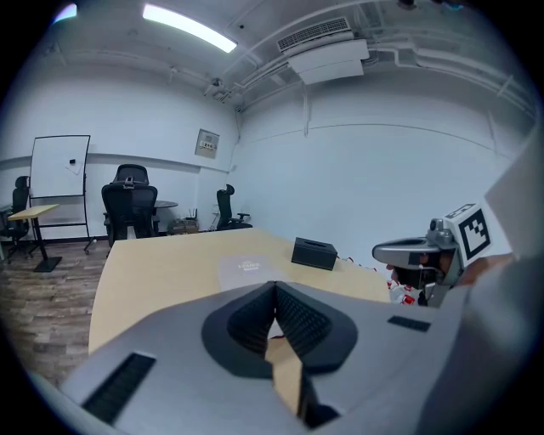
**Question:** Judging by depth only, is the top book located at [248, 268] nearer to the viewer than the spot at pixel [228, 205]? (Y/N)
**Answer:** Y.

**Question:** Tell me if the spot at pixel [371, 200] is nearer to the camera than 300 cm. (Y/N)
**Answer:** Y.

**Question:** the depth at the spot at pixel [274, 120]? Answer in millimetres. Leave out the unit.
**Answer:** 1961

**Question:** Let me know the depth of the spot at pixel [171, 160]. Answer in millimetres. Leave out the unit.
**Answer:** 1801

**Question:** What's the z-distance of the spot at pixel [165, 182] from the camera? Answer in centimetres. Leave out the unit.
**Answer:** 188.2

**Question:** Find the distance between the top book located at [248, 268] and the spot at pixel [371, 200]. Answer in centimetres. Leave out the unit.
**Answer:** 142.8

